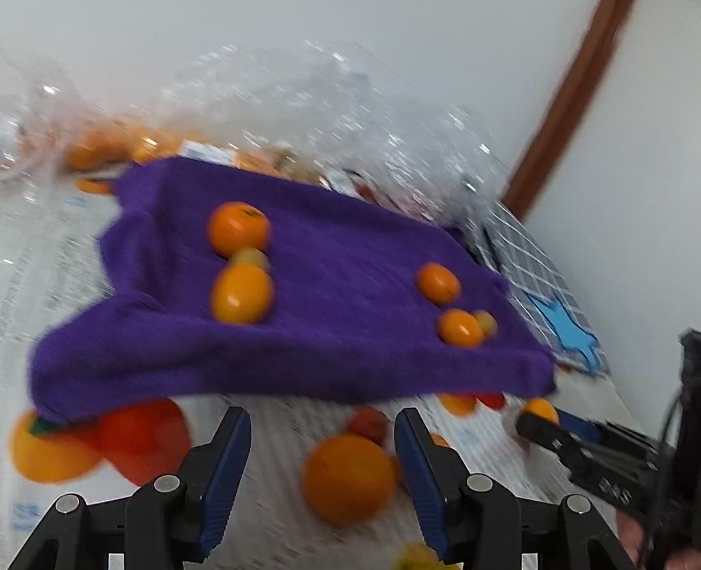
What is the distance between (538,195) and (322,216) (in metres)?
0.59

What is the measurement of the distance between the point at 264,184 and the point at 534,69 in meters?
0.63

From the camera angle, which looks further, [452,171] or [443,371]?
[452,171]

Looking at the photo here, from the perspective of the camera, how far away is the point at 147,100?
0.31 meters

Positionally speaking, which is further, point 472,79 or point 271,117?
point 472,79

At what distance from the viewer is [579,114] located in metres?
0.59

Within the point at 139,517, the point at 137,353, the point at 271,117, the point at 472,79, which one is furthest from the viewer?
the point at 472,79

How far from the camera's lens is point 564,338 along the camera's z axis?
396mm

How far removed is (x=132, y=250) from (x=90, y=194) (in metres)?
0.14

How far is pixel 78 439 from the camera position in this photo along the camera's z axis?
0.326 ft

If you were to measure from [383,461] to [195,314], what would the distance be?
12.7cm

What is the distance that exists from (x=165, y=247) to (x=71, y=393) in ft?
0.36

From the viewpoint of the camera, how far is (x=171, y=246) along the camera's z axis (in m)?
0.21

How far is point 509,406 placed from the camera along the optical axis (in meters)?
0.26

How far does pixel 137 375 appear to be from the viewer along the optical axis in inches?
4.92

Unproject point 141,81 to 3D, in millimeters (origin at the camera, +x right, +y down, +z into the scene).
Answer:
(-241, -255, 316)

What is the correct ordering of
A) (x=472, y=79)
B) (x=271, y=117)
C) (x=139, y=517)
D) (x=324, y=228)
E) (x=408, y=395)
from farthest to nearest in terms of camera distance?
1. (x=472, y=79)
2. (x=271, y=117)
3. (x=324, y=228)
4. (x=408, y=395)
5. (x=139, y=517)

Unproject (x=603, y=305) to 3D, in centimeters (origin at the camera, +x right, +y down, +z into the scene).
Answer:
(50.5, 2.4, 56.8)

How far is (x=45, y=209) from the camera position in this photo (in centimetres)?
19.0

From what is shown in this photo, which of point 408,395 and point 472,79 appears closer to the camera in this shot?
point 408,395

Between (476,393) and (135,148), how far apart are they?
0.39 metres

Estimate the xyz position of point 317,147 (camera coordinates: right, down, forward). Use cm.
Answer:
(-3.7, -16.6, 40.1)

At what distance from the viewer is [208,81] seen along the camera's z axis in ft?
1.07
